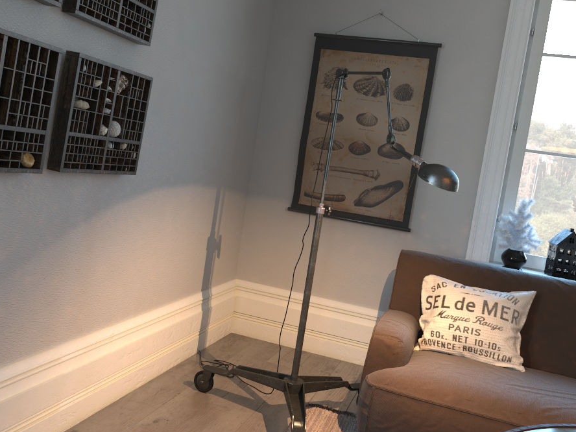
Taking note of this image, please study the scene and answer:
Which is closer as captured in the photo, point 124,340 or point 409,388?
point 409,388

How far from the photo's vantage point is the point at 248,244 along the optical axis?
385cm

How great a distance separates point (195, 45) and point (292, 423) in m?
1.81

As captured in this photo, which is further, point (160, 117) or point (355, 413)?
point (355, 413)

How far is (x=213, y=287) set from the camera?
11.6 feet

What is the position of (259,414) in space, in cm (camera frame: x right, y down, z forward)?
(-13, 93, 271)

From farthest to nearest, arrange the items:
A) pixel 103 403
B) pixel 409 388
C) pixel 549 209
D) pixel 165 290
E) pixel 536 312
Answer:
pixel 549 209
pixel 165 290
pixel 536 312
pixel 103 403
pixel 409 388

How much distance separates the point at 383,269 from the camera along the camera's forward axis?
357cm

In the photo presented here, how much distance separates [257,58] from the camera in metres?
3.59

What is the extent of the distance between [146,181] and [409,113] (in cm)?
166

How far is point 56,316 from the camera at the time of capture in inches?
87.0

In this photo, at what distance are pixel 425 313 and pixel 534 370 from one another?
537 mm

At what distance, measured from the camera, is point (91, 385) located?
244cm

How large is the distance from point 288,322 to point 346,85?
1545 millimetres

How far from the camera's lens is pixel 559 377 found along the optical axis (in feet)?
8.34

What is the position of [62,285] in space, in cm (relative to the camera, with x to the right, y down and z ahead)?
(-86, 26, 221)

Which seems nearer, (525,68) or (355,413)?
(355,413)

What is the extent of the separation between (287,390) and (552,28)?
249 centimetres

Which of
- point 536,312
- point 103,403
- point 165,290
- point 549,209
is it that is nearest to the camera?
point 103,403

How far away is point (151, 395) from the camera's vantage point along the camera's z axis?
275cm

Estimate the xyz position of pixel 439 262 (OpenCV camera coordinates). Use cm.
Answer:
(76, 23, 290)

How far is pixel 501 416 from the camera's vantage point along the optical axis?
7.02 ft

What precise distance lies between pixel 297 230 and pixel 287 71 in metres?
1.03
